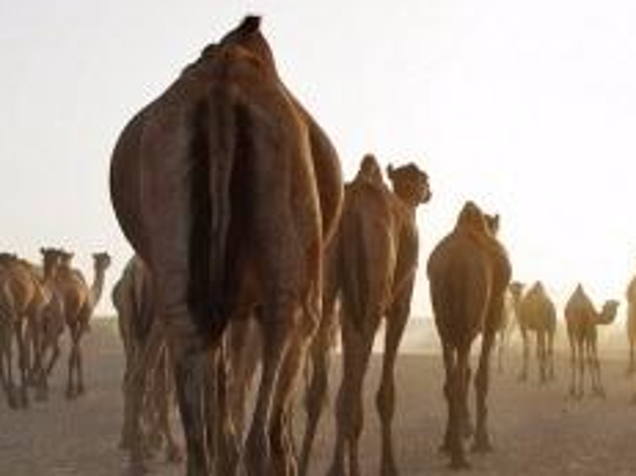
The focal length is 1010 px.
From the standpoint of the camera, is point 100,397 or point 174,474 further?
point 100,397

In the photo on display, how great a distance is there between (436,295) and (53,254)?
54.6ft

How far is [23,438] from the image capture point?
614 inches

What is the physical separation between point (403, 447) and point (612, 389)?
18519 millimetres

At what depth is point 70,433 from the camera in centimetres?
1625

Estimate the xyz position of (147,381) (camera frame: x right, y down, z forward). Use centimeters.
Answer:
(-199, 174, 1260)

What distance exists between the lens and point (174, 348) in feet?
13.6

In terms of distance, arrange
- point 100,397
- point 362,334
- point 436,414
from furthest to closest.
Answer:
point 100,397, point 436,414, point 362,334

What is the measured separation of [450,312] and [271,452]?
7.81 m

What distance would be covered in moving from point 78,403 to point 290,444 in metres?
19.0

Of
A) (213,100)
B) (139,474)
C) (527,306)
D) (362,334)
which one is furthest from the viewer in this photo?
(527,306)

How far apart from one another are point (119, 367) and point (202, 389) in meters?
33.6

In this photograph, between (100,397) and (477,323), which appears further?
(100,397)

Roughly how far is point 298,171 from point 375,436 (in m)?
11.8

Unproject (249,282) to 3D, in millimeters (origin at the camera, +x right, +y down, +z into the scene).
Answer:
(-281, 196, 4480)

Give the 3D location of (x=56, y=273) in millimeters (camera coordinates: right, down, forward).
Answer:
(-6200, 959, 26444)

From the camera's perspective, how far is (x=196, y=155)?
14.3ft

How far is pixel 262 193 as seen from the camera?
4391 mm

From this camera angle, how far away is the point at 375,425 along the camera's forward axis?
17.8 m

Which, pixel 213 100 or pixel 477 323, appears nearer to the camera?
pixel 213 100

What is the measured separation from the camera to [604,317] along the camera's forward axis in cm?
3214

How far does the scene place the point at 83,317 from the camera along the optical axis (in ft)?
89.1

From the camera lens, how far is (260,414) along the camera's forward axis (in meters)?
4.46
